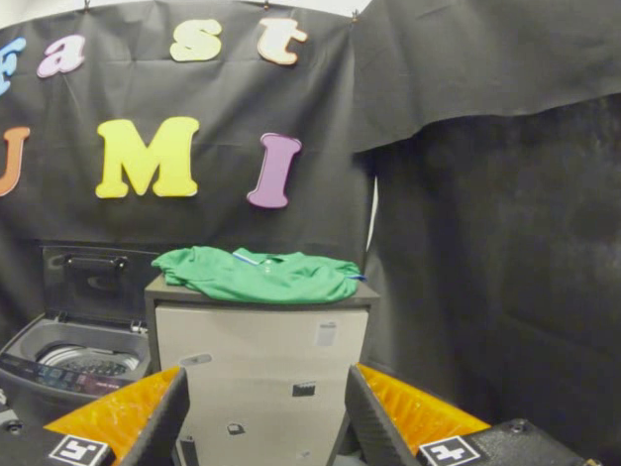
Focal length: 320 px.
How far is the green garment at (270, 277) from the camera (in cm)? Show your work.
Physical size ≈ 35.9 cm
Endpoints: (160, 268), (356, 284)
Size in pixels = √((356 − 160)² + (284 − 268)²) = 197 px
Depth = focal length × physical size / size in pixels = 320 × 35.9 / 197 = 58.3 cm
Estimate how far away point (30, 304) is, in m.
0.997
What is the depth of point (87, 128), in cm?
91.9
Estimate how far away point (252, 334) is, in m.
0.516
